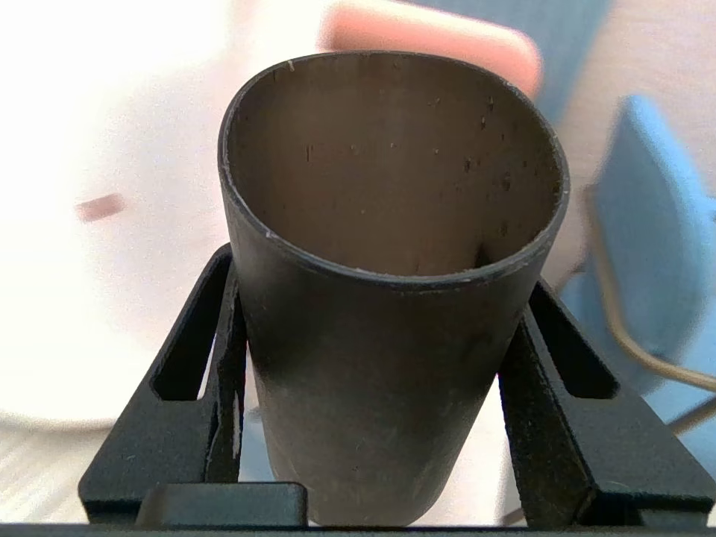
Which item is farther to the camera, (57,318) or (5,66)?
(57,318)

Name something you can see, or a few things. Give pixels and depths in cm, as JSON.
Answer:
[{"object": "cup", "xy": [390, 312], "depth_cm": 9.1}]

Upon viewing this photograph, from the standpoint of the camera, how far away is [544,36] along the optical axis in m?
0.966

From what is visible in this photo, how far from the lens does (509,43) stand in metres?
0.952

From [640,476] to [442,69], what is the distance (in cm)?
11.1

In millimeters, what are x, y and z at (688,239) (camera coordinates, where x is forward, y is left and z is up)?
(583, -377, 33)

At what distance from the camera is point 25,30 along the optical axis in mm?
127

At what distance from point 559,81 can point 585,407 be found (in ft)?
3.476

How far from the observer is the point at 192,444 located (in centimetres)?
9.1

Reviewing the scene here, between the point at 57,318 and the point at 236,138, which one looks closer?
the point at 236,138

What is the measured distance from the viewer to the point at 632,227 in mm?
714

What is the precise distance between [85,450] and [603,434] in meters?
0.237

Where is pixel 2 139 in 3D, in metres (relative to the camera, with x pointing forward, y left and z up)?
(0.144, 0.112, 0.041)

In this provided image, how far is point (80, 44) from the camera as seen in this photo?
0.133 meters

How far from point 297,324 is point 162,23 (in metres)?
0.104

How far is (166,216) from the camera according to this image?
0.177 m

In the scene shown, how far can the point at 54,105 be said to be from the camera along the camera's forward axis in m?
0.140

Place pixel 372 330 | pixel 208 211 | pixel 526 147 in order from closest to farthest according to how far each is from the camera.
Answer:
1. pixel 372 330
2. pixel 526 147
3. pixel 208 211
